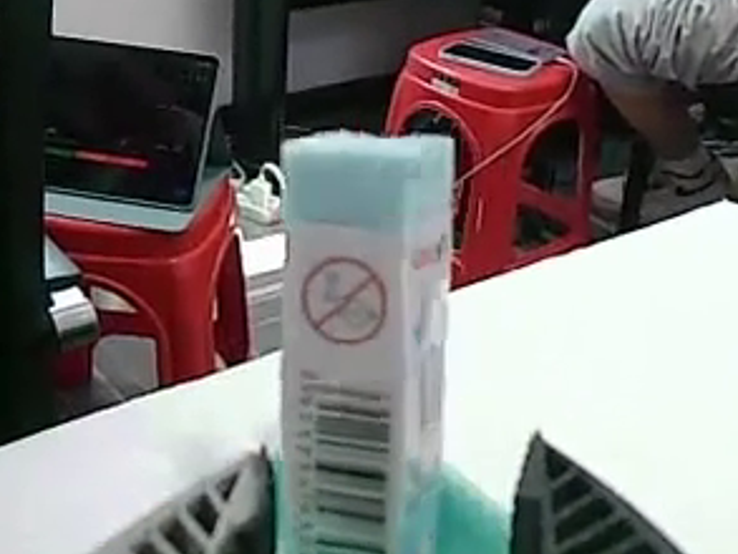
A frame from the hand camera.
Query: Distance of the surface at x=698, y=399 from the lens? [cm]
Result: 54.8
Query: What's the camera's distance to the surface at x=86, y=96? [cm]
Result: 144.7
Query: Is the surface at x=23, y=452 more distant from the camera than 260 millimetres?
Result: yes
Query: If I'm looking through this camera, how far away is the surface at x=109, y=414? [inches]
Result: 20.2
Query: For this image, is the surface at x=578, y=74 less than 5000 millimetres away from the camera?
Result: yes
